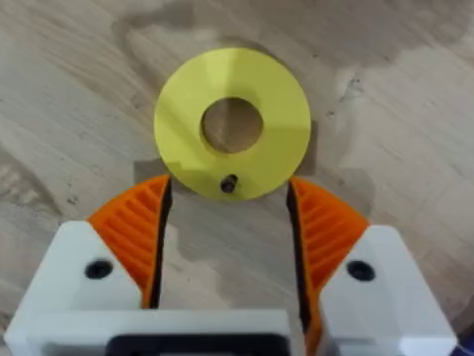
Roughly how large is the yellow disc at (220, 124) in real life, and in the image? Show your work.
Actual span ≈ 9.0 cm
Endpoints: (154, 124), (310, 124)
Apparent span = 310 - 154 = 156 px
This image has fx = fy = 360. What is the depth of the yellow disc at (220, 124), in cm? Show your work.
Distance from the camera = focal length × actual span / apparent span = 360 × 9.0 / 156 = 20.8 cm
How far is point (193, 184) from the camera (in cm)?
22.2
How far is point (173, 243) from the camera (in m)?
0.254
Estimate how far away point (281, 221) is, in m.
0.245
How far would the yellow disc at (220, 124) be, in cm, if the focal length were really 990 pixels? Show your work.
Distance from the camera = focal length × actual span / apparent span = 990 × 9.0 / 156 = 57.1 cm
